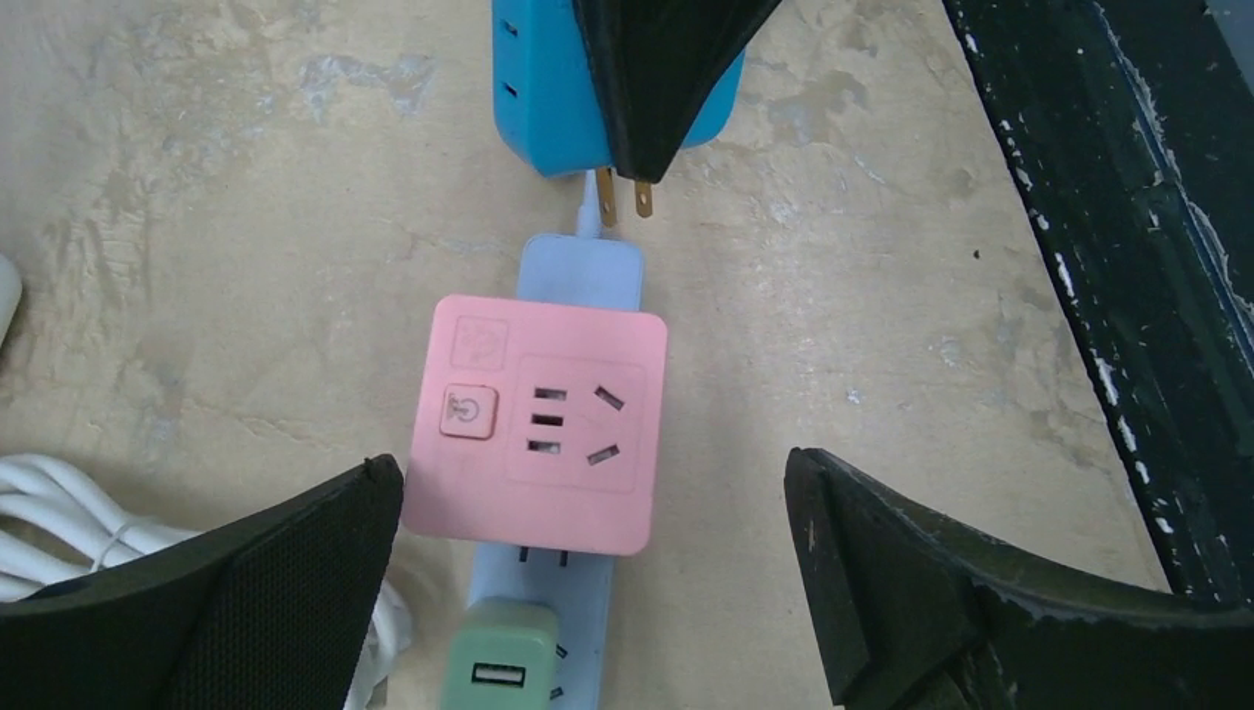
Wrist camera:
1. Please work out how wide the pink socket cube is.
about 58 millimetres
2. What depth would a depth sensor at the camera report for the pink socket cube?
about 151 millimetres
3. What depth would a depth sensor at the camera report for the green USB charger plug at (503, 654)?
about 150 millimetres
